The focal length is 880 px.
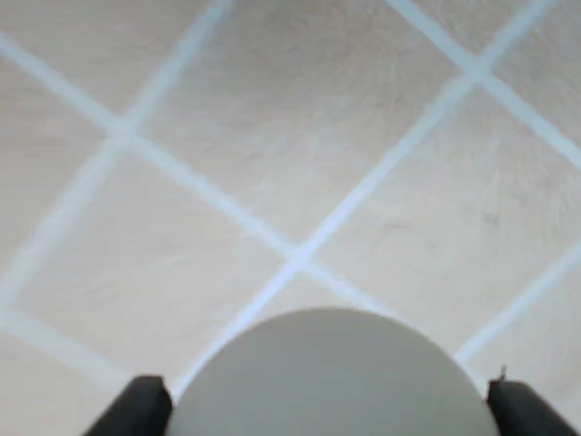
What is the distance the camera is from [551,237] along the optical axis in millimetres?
159

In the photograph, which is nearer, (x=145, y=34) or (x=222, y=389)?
(x=222, y=389)

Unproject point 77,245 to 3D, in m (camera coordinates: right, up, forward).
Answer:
(-0.039, -0.005, 0.163)

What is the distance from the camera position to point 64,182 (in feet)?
0.512

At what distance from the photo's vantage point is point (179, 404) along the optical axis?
0.101m

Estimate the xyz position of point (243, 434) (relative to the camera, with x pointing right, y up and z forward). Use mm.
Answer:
(-5, -23, 95)

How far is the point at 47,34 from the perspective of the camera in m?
0.143

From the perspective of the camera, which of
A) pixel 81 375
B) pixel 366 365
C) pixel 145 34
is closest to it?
pixel 366 365

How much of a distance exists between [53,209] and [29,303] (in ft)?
0.072

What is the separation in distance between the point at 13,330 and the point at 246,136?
6.3 cm

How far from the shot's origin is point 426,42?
141 millimetres

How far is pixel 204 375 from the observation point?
104 millimetres

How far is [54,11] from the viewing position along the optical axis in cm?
14.1

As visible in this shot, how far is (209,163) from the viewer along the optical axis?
15.3 centimetres

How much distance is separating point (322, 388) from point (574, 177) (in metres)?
0.077

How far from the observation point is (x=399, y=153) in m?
0.151

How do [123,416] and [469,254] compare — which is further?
[469,254]

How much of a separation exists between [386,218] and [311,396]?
67mm

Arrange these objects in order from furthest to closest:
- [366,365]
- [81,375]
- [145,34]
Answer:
[81,375] → [145,34] → [366,365]

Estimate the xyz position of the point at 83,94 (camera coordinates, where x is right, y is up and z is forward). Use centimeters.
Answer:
(-3.4, 2.1, 14.8)

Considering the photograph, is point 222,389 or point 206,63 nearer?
point 222,389

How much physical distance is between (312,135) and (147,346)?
5.6cm

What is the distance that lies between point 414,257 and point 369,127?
0.028m
